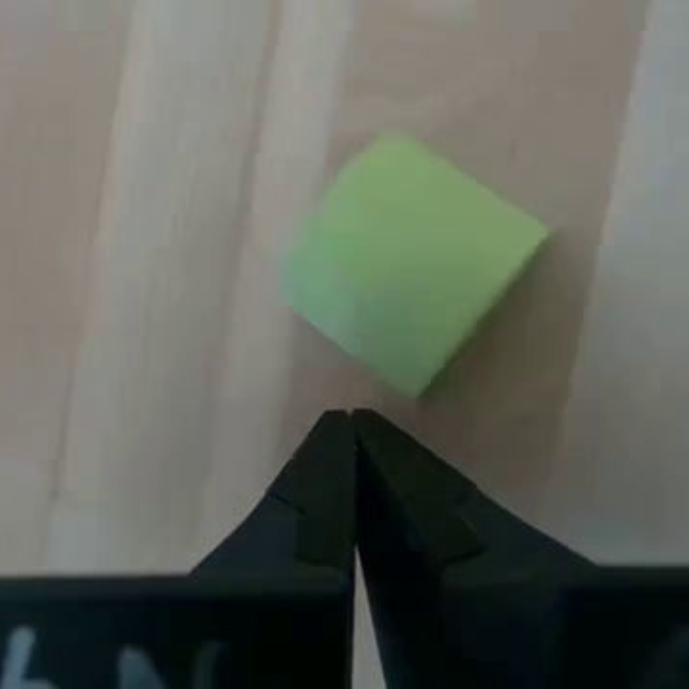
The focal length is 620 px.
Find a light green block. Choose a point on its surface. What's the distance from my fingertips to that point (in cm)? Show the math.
Where the fingertips would meet: pixel (350, 449), depth ≈ 10.9 cm
Light green block: pixel (414, 249), depth ≈ 9.1 cm
Forward = object depth - fingertip depth = 9.1 - 10.9 = -1.8 cm
Right of the fingertips ≈ 0.8 cm
Down from the fingertips ≈ -3.2 cm
Total distance = √(forward² + right² + down²) = √((-1.8)² + 0.8² + (-3.2)²) = 3.8 cm
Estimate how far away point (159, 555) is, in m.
0.117
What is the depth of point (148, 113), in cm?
11.5
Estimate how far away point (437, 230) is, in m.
0.091
